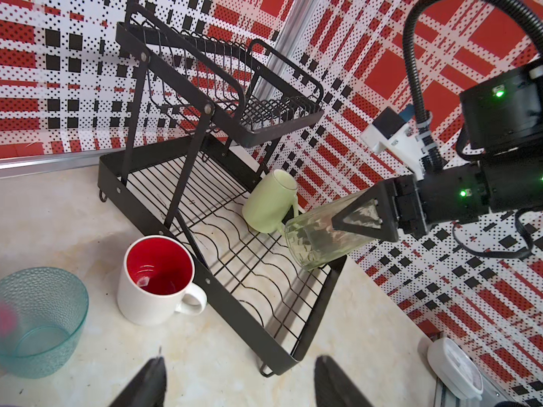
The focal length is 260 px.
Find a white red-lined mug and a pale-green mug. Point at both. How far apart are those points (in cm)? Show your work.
White red-lined mug: at (144, 273), depth: about 36.3 cm
Pale-green mug: at (273, 197), depth: about 48.1 cm
Gap across the image: about 22.9 cm
Depth gap = 48.1 - 36.3 = 11.8 cm
Straight-line distance = sqrt(gap across the image^2 + depth gap^2) = sqrt(22.9^2 + 11.8^2) = 25.8 cm
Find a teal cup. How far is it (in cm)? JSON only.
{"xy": [30, 312], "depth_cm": 26.5}
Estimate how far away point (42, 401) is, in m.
0.255
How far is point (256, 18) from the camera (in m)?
0.575
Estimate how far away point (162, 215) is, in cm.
47.0
